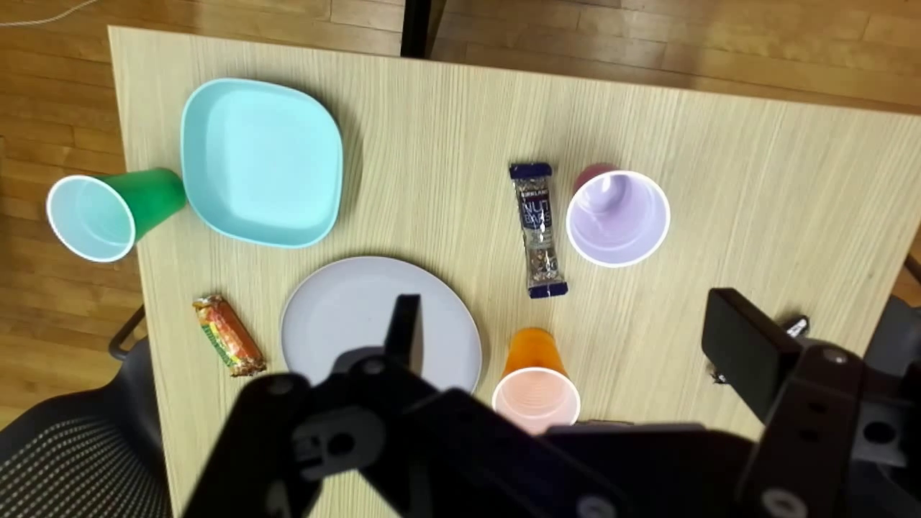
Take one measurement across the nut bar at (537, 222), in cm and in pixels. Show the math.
True span ≈ 16.0 cm
Edge pixels: (529, 162), (548, 297)
Span in the image = sqrt((548 - 529)^2 + (297 - 162)^2) = 136 px
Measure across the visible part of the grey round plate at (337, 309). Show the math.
True span ≈ 25.2 cm
Edge pixels: (282, 316), (476, 326)
Span in the image = sqrt((476 - 282)^2 + (326 - 316)^2) = 194 px
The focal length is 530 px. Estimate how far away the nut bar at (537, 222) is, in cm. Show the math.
Depth = focal length * true span / span in the image = 530 * 16.0 / 136 = 62.4 cm
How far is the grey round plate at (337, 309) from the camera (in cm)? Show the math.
Depth = focal length * true span / span in the image = 530 * 25.2 / 194 = 68.8 cm
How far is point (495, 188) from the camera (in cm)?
60.4
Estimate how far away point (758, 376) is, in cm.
13.3
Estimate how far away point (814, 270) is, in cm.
59.3
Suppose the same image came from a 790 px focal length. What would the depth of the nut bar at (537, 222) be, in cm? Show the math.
Depth = focal length * true span / span in the image = 790 * 16.0 / 136 = 92.9 cm
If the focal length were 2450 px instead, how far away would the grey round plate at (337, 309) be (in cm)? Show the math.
Depth = focal length * true span / span in the image = 2450 * 25.2 / 194 = 318.2 cm
